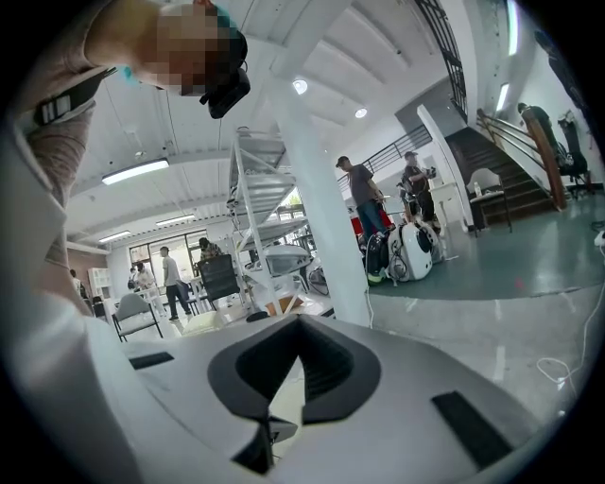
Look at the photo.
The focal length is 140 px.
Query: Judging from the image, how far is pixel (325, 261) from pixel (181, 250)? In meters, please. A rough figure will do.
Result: 5.48m
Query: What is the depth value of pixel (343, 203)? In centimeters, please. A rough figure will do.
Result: 103cm
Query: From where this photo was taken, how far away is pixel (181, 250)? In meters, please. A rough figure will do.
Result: 4.22m
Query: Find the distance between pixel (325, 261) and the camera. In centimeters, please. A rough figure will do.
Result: 102cm
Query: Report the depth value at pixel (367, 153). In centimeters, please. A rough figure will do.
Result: 512cm
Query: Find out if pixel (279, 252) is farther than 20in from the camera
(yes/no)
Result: yes
